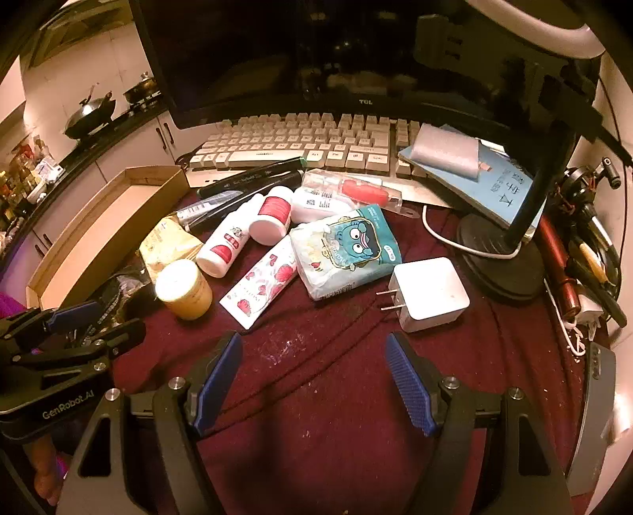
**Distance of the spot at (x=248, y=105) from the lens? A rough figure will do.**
12 inches.

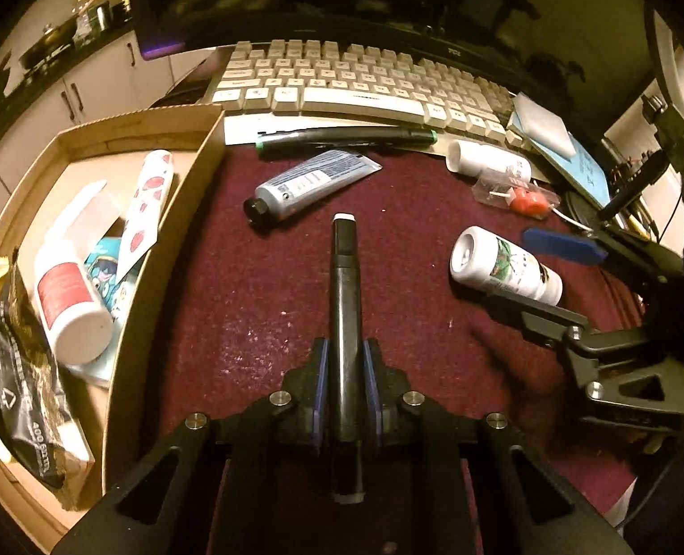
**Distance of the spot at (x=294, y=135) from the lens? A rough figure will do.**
7 inches.

